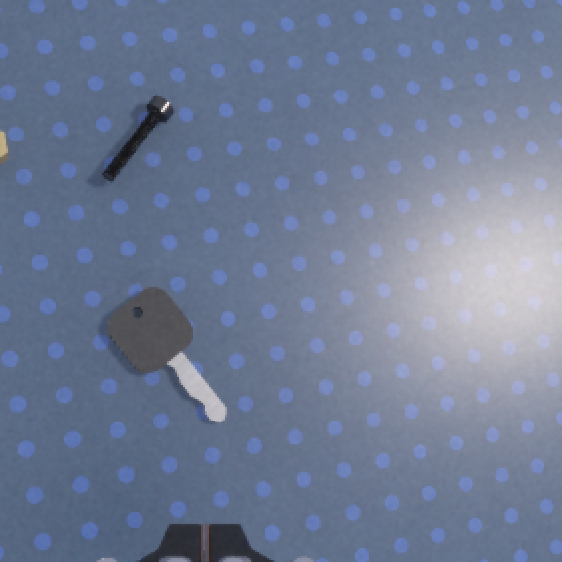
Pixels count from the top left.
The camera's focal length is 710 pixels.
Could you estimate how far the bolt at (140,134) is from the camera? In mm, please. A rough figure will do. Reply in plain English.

From the viewpoint of this photo, the bolt at (140,134) is 256 millimeters away.

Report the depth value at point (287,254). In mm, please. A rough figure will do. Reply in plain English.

Point (287,254) is at a depth of 272 millimeters.

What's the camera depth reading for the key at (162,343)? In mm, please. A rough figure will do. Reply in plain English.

The camera sees the key at (162,343) at a depth of 247 millimeters.

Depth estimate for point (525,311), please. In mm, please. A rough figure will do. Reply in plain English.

From the viewpoint of this photo, point (525,311) is 298 millimeters away.

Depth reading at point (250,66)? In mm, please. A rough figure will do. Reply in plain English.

The estimated depth of point (250,66) from the camera is 281 millimeters.

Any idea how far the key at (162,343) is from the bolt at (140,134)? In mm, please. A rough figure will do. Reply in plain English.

In the real scene, the key at (162,343) and the bolt at (140,134) are separated by 76 millimeters, point to point.

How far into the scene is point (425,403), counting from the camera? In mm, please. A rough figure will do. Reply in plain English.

The z-distance from the camera to point (425,403) is 277 millimeters.

